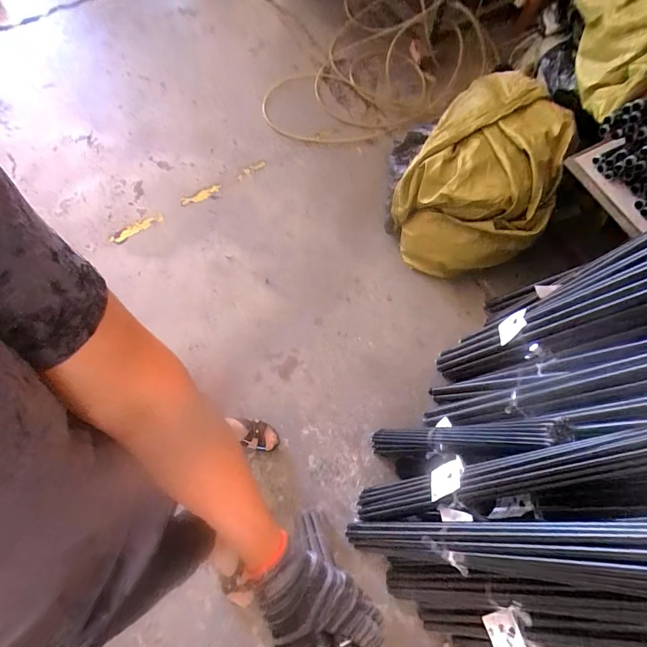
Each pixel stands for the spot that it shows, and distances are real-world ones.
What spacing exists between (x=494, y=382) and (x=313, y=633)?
84.9cm

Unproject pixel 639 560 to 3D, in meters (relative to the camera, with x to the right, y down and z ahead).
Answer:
(0.419, 0.313, 0.497)

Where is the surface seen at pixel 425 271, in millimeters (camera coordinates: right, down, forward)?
(372, -189, 1366)

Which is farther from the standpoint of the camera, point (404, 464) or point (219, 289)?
point (219, 289)

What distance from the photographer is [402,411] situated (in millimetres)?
1224

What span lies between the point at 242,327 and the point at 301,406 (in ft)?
1.112

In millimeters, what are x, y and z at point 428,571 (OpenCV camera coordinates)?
(256, 606, 917)

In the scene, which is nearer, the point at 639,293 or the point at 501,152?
the point at 639,293

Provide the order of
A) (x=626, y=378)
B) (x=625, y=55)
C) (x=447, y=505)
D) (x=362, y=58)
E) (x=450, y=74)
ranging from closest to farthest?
(x=626, y=378) → (x=447, y=505) → (x=625, y=55) → (x=362, y=58) → (x=450, y=74)

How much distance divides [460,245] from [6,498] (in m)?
1.293

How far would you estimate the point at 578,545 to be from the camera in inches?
22.60

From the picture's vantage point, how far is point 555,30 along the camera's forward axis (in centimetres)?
134.5

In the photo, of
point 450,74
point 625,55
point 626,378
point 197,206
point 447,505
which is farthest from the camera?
point 450,74

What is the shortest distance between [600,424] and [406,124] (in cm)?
141.3

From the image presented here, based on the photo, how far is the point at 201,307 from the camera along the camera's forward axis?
1.339 m

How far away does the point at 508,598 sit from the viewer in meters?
0.725

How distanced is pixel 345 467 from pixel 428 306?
63.4cm

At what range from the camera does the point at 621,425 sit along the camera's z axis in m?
0.639

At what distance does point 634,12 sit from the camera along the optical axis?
3.492 ft

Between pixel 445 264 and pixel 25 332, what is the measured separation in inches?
50.75

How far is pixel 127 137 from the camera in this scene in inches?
58.29

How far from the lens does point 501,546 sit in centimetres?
68.1

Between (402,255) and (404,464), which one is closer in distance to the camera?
(404,464)
